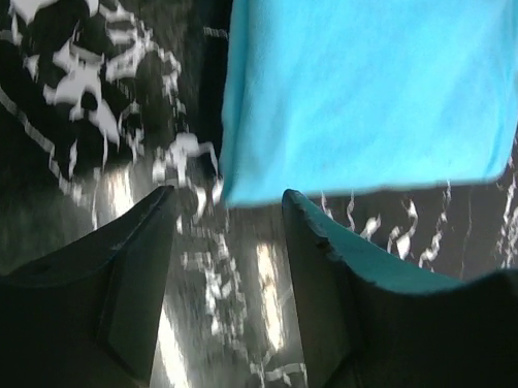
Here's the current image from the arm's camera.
[request] how much left or right till im lined up with the cloth seen at [384, 26]
Give it in inches.
[reply] right 2.8 in
[request] How far away along the pointing direction is the cloth seen at [384, 26] from the gripper fingertips (inches)?
[reply] around 3.2 in
